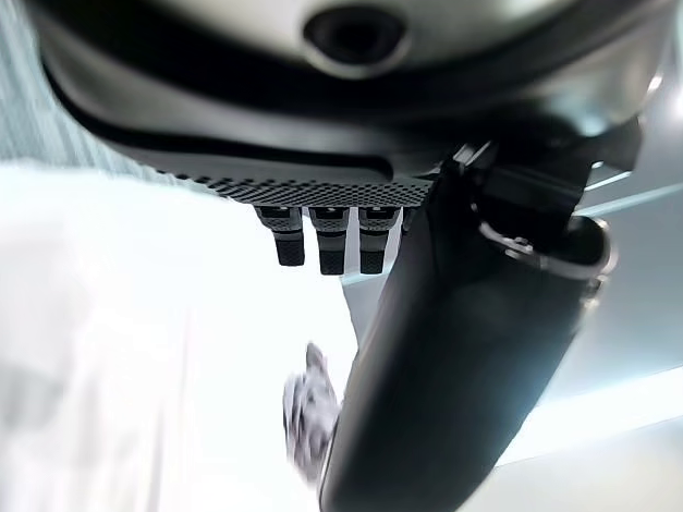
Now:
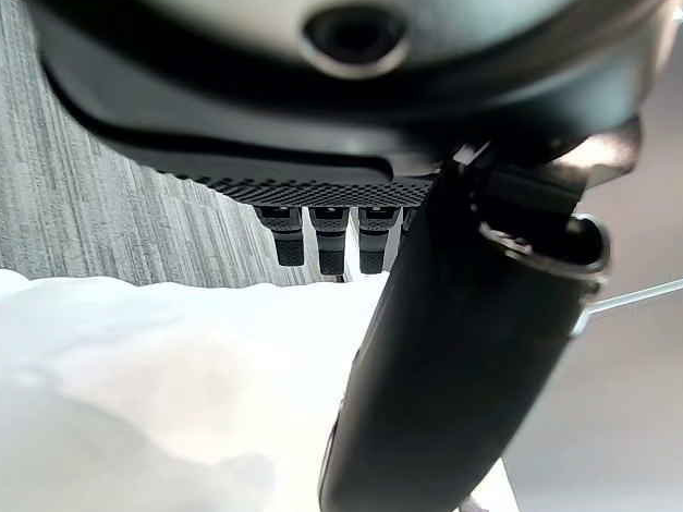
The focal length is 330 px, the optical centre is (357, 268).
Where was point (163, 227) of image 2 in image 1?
[37, 144]
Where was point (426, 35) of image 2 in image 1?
on the gripper
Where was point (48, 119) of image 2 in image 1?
out of view
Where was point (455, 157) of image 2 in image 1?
on the gripper
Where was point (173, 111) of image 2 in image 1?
on the gripper
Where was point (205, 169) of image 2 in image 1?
on the gripper
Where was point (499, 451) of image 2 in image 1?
on the gripper
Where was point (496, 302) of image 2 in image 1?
on the gripper
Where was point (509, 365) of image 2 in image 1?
on the gripper
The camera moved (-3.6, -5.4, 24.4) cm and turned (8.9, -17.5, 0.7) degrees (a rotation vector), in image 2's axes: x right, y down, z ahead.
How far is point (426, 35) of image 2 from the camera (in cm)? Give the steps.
Match in image 1: it moves with the camera, so can't triangulate
Estimated depth ≈ 4.4 cm
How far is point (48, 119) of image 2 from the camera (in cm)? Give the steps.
Match in image 1: out of view, so can't triangulate
Estimated depth ≈ 63.8 cm
